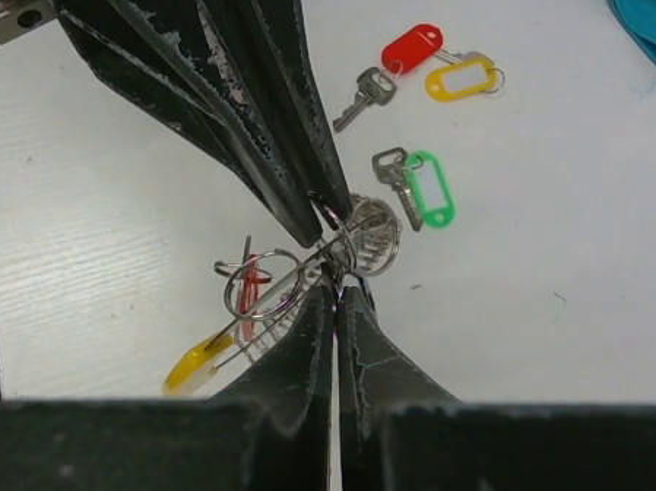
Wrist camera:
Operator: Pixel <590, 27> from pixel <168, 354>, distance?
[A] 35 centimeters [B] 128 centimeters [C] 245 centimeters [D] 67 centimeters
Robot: [A]
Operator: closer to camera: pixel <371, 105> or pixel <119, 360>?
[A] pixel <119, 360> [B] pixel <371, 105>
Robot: [A]
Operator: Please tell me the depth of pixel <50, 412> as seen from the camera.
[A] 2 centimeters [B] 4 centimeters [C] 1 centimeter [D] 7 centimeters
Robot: [B]
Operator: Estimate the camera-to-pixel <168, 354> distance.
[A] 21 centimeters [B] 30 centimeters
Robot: [B]
